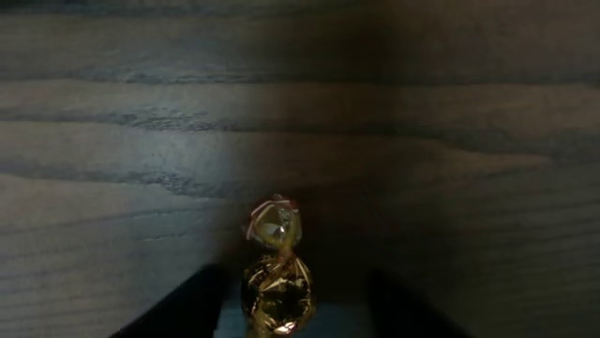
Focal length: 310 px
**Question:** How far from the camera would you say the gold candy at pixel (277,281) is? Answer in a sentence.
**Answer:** Looking through the camera, the gold candy at pixel (277,281) is about 8.6cm away.

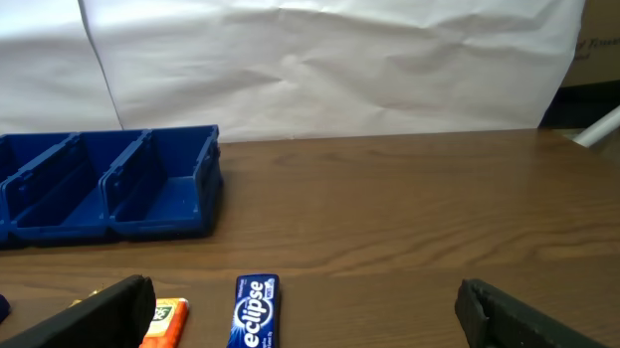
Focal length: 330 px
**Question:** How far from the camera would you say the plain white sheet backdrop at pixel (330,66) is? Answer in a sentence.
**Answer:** Looking through the camera, the plain white sheet backdrop at pixel (330,66) is about 56.5cm away.

